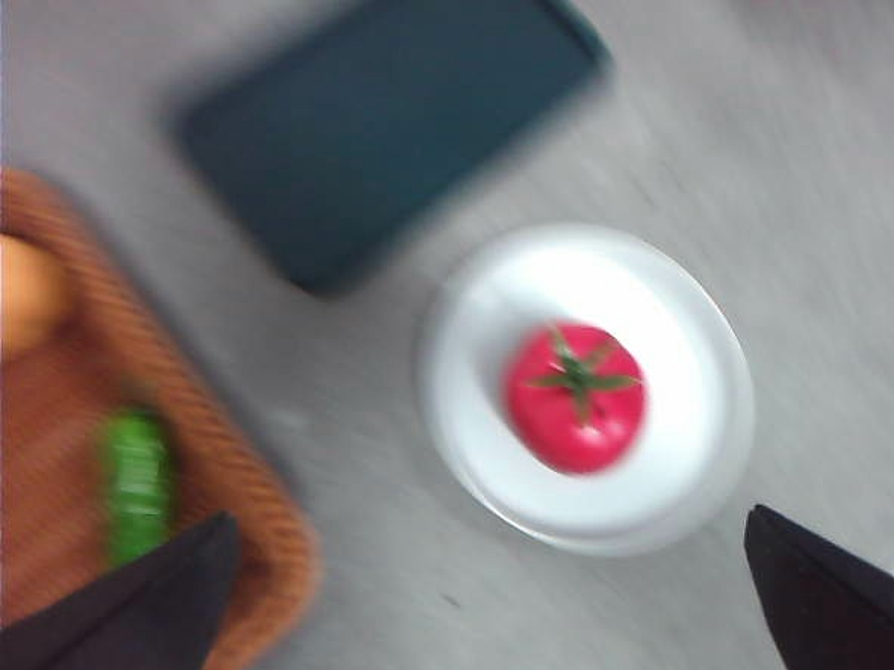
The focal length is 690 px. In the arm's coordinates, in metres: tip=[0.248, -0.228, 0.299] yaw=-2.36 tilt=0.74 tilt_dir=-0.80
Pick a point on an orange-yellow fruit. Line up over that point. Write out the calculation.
Orange-yellow fruit: at (35, 306)
Going straight down, the gripper lands at: (493, 605)
Gap right in the image ≈ -0.243 m
Gap up in the image ≈ 0.148 m
Image right, in the arm's axes = (cos(yaw), sin(yaw)) = (cos(-2.36), sin(-2.36)) = (-0.710, -0.704)
Image up, in the arm's axes = (-sin(yaw), cos(yaw)) = (0.704, -0.710)
Move = gap right × image right + gap up × image up = -0.243 × (-0.710, -0.704) + 0.148 × (0.704, -0.710) = (0.277, 0.066) m
Target = tip + move = (0.248, -0.228) + (0.277, 0.066) = (0.525, -0.162) m
Distance to move = √(0.277² + 0.066²) = 0.285 m
Lined up before moving (within 0.02 m)? 0.285 ≥ 0.02, so no
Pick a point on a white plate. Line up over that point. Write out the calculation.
White plate: at (596, 276)
Going straight down, the gripper lands at: (493, 605)
Gap right in the image ≈ 0.066 m
Gap up in the image ≈ 0.196 m
Image right, in the arm's axes = (cos(yaw), sin(yaw)) = (cos(-2.36), sin(-2.36)) = (-0.710, -0.704)
Image up, in the arm's axes = (-sin(yaw), cos(yaw)) = (0.704, -0.710)
Move = gap right × image right + gap up × image up = 0.066 × (-0.710, -0.704) + 0.196 × (0.704, -0.710) = (0.091, -0.186) m
Target = tip + move = (0.248, -0.228) + (0.091, -0.186) = (0.339, -0.414) m
Distance to move = √(0.091² + (-0.186)²) = 0.207 m
Lined up before moving (within 0.02 m)? 0.207 ≥ 0.02, so no
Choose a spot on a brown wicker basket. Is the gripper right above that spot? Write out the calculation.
Brown wicker basket: at (62, 389)
Going straight down, the gripper lands at: (493, 605)
Gap right in the image ≈ -0.244 m
Gap up in the image ≈ 0.116 m
Image right, in the arm's axes = (cos(yaw), sin(yaw)) = (cos(-2.36), sin(-2.36)) = (-0.710, -0.704)
Image up, in the arm's axes = (-sin(yaw), cos(yaw)) = (0.704, -0.710)
Move = gap right × image right + gap up × image up = -0.244 × (-0.710, -0.704) + 0.116 × (0.704, -0.710) = (0.255, 0.089) m
Target = tip + move = (0.248, -0.228) + (0.255, 0.089) = (0.503, -0.139) m
Distance to move = √(0.255² + 0.089²) = 0.270 m
Lined up (within 0.02 m)? 0.270 ≥ 0.02, so no
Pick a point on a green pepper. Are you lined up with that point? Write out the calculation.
Green pepper: at (136, 442)
Going straight down, the gripper lands at: (493, 605)
Gap right in the image ≈ -0.183 m
Gap up in the image ≈ 0.077 m
Image right, in the arm's axes = (cos(yaw), sin(yaw)) = (cos(-2.36), sin(-2.36)) = (-0.710, -0.704)
Image up, in the arm's axes = (-sin(yaw), cos(yaw)) = (0.704, -0.710)
Move = gap right × image right + gap up × image up = -0.183 × (-0.710, -0.704) + 0.077 × (0.704, -0.710) = (0.184, 0.074) m
Target = tip + move = (0.248, -0.228) + (0.184, 0.074) = (0.432, -0.154) m
Distance to move = √(0.184² + 0.074²) = 0.198 m
Lined up (within 0.02 m)? 0.198 ≥ 0.02, so no
